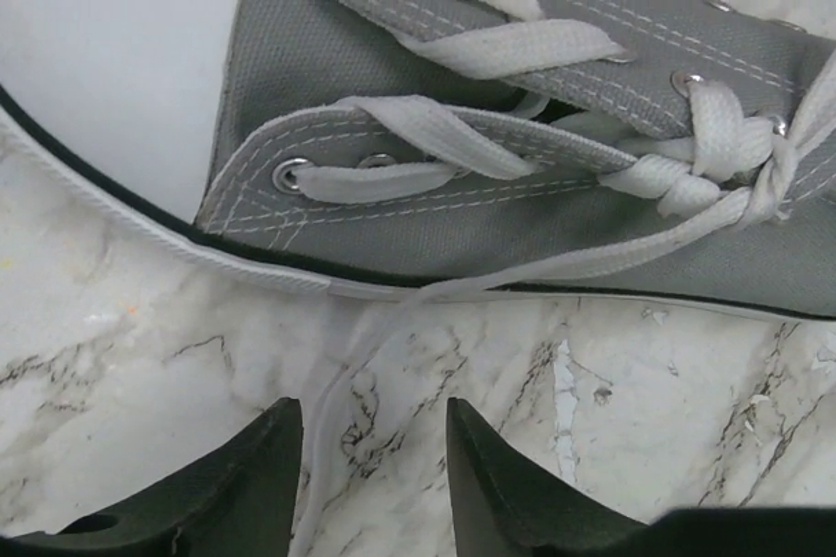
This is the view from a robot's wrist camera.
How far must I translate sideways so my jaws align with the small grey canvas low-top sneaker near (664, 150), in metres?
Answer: 0.055m to the right to line up with the small grey canvas low-top sneaker near (664, 150).
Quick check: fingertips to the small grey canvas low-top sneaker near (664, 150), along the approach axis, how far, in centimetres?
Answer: Looks like 1.3cm.
